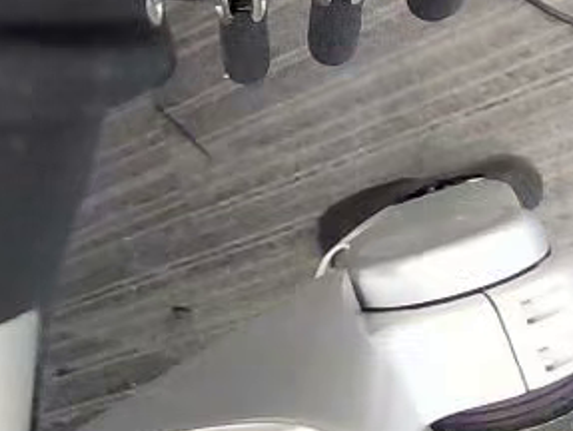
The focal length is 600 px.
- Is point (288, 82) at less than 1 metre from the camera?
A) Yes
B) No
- A)
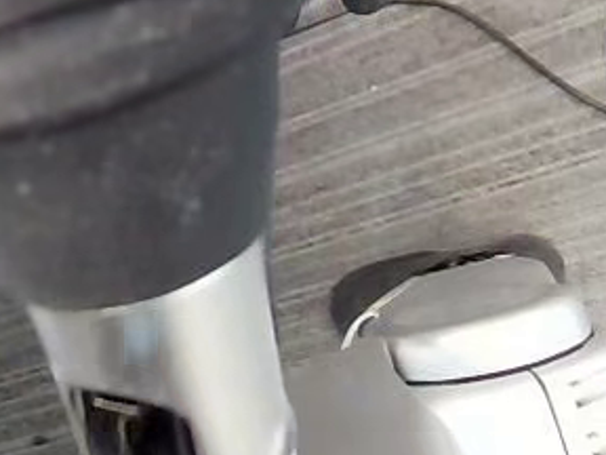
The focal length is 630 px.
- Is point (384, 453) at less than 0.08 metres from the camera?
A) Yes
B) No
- B)
